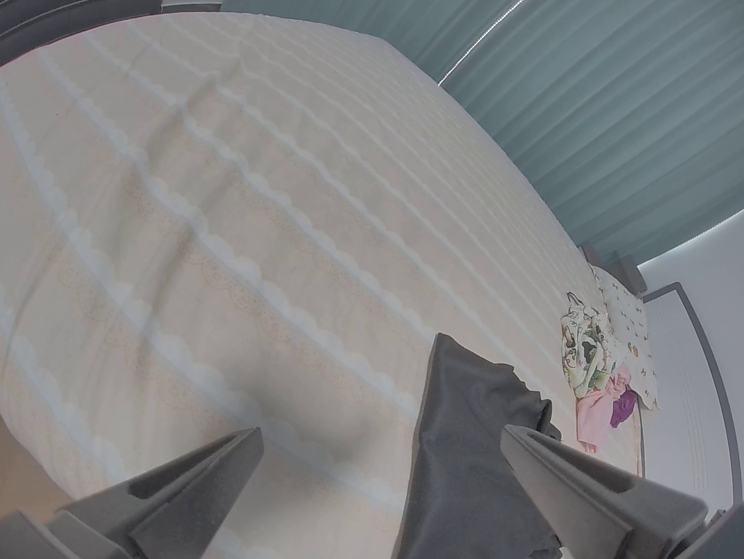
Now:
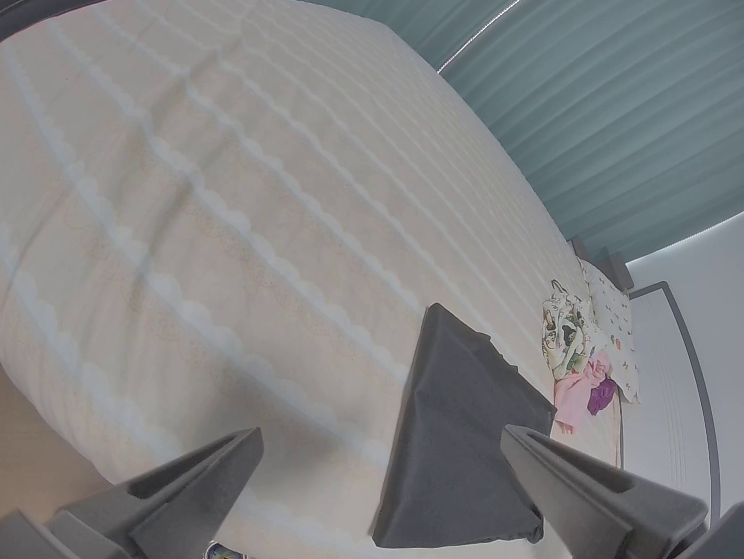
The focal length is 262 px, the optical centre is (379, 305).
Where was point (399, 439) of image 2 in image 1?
[428, 488]
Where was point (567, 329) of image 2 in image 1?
[587, 346]
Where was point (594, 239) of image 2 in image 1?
[604, 243]
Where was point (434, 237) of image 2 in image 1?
[451, 265]
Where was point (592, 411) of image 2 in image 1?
[614, 425]
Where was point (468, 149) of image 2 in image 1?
[476, 163]
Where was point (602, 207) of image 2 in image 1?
[611, 211]
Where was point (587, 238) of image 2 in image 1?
[597, 242]
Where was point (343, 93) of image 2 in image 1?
[348, 115]
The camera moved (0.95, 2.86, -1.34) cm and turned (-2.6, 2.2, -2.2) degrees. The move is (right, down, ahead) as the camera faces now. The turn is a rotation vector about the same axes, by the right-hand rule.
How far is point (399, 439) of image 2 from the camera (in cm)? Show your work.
Match in image 1: (428, 488)
Lens distortion: too large to triangulate
Estimated depth: about 20.4 cm
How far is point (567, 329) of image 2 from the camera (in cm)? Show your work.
Match in image 1: (587, 346)
Lens distortion: too large to triangulate
Estimated depth: about 49.7 cm
